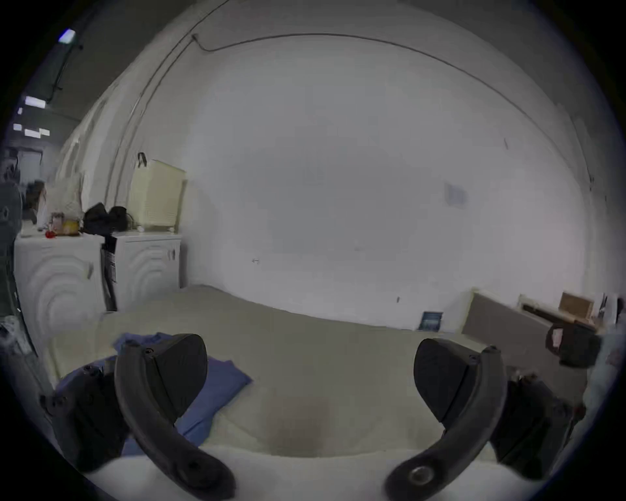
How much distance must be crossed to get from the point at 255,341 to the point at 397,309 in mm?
906

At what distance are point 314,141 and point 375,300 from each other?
3.762ft

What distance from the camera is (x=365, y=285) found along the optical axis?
44.70 inches

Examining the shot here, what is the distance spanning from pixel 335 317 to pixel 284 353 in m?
0.559

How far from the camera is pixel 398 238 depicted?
1099 mm

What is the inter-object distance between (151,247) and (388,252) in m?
1.491

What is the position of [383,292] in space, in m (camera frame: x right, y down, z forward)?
(0.451, 0.266, 1.123)

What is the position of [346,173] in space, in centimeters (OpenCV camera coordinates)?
(21.2, -50.2, 111.8)

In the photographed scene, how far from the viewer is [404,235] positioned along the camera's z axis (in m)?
1.093

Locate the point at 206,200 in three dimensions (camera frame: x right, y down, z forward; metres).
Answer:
(-0.822, -0.392, 1.240)

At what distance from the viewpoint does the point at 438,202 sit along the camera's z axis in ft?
3.447

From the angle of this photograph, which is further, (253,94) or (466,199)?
(253,94)

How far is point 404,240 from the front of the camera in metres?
1.095

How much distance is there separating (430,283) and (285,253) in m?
1.001

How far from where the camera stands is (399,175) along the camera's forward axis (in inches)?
42.41

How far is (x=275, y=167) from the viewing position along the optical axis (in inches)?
45.87

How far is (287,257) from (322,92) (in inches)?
51.70

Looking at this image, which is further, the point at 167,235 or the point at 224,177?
the point at 224,177

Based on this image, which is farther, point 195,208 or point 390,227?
point 195,208

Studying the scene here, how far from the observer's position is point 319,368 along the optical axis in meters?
0.609

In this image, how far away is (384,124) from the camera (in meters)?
1.064
